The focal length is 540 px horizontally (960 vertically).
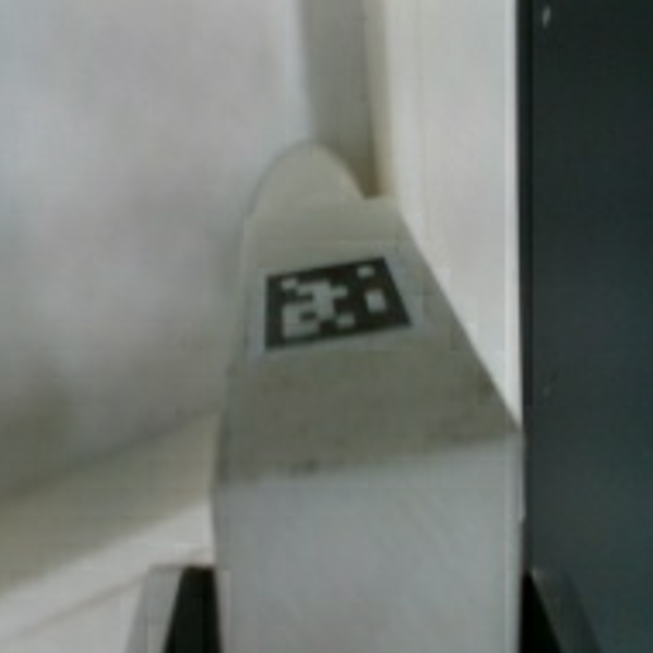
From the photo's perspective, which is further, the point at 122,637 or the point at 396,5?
the point at 122,637

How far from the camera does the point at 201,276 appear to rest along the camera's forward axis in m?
0.14

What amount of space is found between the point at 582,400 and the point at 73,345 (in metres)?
0.15

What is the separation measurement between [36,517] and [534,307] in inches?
5.54

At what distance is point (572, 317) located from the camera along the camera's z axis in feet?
0.53

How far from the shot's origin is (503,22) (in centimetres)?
11.1

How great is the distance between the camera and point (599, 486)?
17.8 centimetres

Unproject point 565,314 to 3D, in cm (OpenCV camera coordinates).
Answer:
(7.0, -0.2, 16.2)

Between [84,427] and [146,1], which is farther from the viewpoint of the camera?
[84,427]

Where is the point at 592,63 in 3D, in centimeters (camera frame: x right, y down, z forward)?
(7.1, -3.9, 14.6)

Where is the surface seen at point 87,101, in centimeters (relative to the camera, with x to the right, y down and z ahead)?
(-5.7, -3.0, 12.8)

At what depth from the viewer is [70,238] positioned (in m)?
0.14

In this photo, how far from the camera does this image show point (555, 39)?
0.469ft

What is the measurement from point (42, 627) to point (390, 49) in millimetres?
110

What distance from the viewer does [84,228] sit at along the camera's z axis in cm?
13.5

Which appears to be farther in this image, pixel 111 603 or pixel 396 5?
pixel 111 603

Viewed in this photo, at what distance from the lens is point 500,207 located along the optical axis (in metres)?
0.12

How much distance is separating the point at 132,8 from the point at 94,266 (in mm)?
38

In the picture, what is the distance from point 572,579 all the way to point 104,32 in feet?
0.56

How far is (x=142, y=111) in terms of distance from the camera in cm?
13.0
